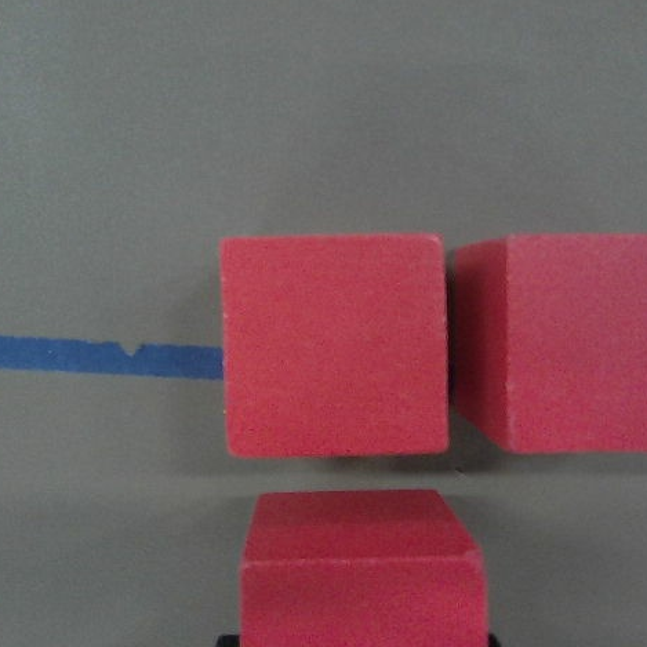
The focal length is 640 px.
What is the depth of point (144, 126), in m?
0.189
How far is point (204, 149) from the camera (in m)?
0.190
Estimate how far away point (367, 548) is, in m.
0.135
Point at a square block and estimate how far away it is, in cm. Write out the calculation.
Pixel: (349, 567)
Edges: (242, 568), (483, 568)
Span in pixels = 483 - 242 = 241 px
Actual span ≈ 4.9 cm
Distance = focal length * actual span / span in pixels = 640 * 4.9 / 241 = 13.0 cm
